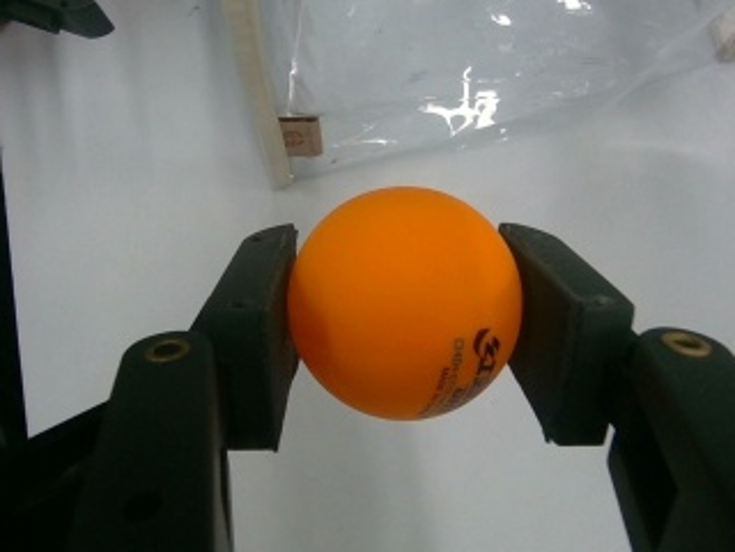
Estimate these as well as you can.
[request] Find the true width of the orange ball.
[reply] 43mm
[request] Say the depth of the orange ball.
[reply] 83mm
